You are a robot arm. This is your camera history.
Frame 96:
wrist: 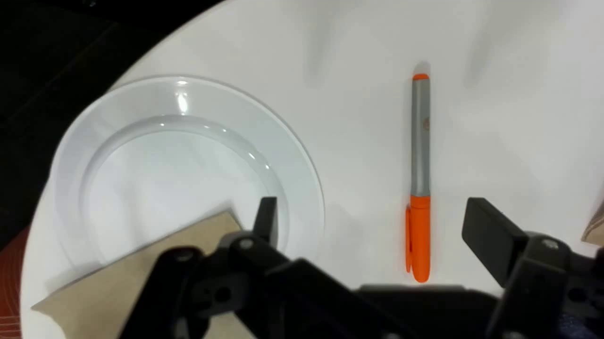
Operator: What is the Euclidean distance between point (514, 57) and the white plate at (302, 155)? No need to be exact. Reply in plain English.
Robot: I get 5 inches.
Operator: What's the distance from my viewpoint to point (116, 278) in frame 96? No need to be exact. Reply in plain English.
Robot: Roughly 9 inches from the viewpoint.
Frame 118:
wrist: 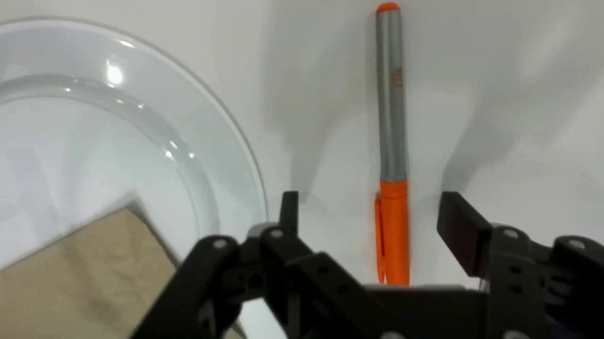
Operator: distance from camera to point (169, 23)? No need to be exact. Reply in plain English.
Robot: 5 inches, roughly.
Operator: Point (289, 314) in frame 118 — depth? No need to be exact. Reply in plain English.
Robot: Looks like 4 inches.
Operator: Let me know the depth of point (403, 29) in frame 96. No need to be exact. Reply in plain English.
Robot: Roughly 8 inches from the viewpoint.
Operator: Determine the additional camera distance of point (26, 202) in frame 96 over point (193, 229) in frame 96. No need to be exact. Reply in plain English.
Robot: About 31 inches further away.
